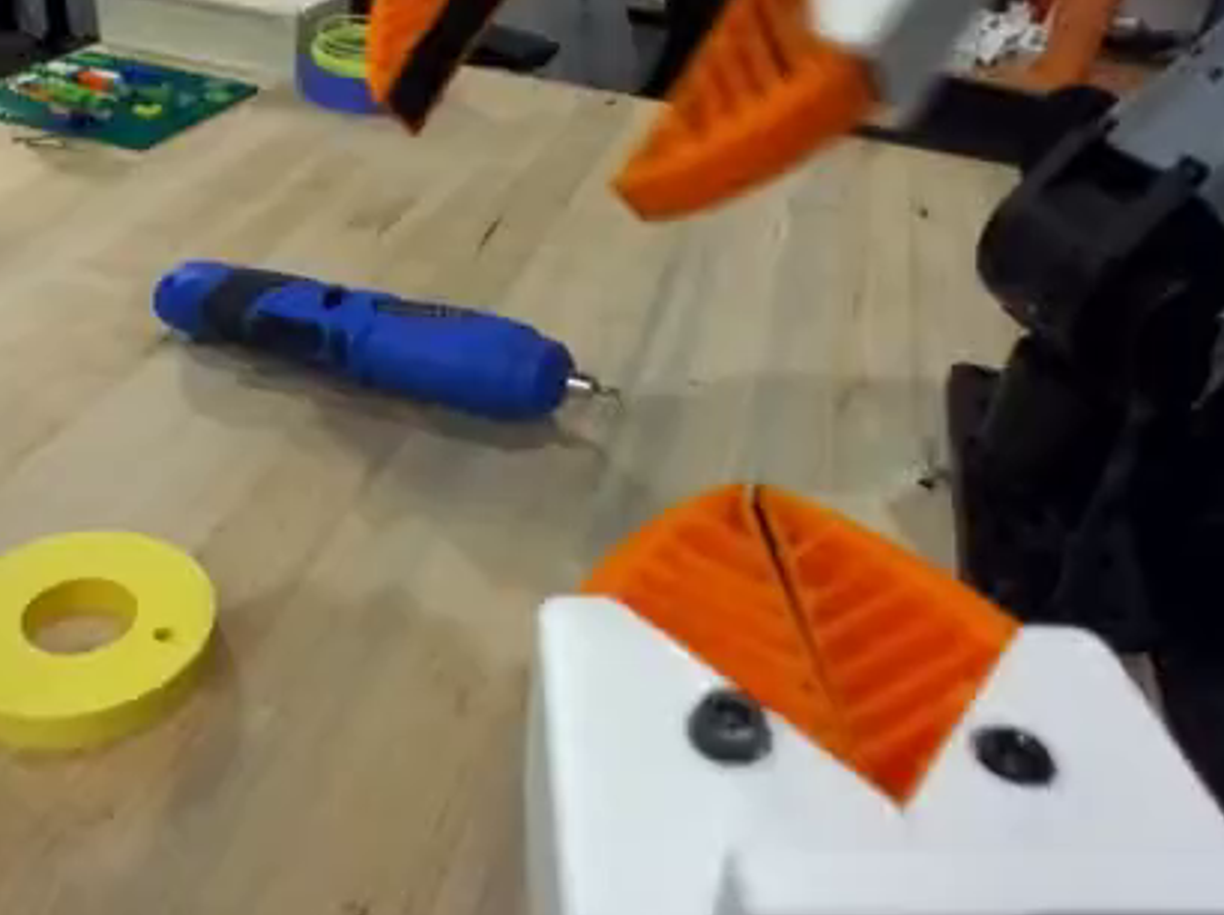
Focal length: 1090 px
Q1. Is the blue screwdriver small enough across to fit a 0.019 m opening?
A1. No

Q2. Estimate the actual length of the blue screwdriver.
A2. Roughly 0.217 m.

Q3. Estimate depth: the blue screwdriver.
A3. Depth: 0.499 m.

